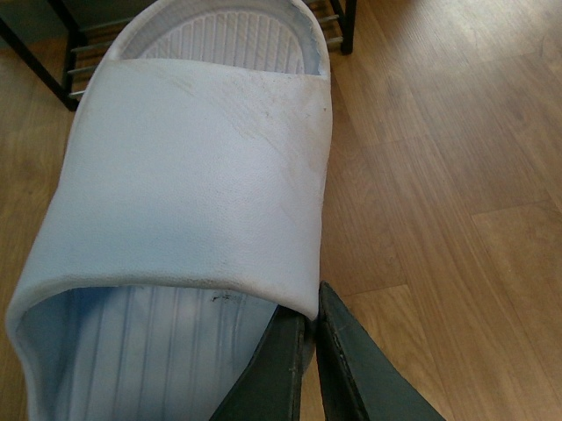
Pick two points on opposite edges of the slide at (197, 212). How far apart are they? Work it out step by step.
Real size ≈ 6.9 cm
Opposite edges: (51, 201), (320, 222)
Size in the image = √((320 - 51)² + (222 - 201)²) = 270 px
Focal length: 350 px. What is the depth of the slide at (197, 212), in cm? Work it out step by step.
Depth = focal length · real size / size in the image = 350 · 6.9 / 270 = 8.9 cm
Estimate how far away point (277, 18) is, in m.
0.122
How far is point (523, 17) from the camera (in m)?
0.693
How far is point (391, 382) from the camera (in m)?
0.063
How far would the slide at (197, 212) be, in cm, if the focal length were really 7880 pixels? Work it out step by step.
Depth = focal length · real size / size in the image = 7880 · 6.9 / 270 = 201.4 cm
